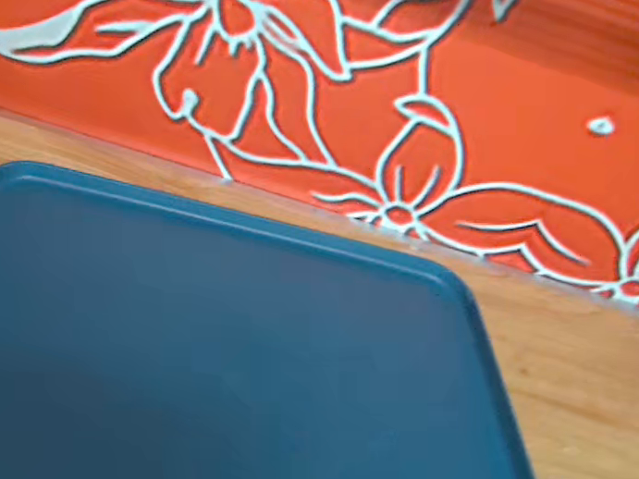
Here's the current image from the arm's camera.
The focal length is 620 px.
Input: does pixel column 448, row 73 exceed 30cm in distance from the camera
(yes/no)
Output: yes
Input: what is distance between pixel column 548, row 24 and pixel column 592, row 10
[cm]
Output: around 3.0cm
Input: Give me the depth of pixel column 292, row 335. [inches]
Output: around 17.2in
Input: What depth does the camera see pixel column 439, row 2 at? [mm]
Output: around 466mm
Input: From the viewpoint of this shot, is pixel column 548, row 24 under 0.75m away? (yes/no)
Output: yes
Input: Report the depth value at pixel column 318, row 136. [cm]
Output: around 53.2cm
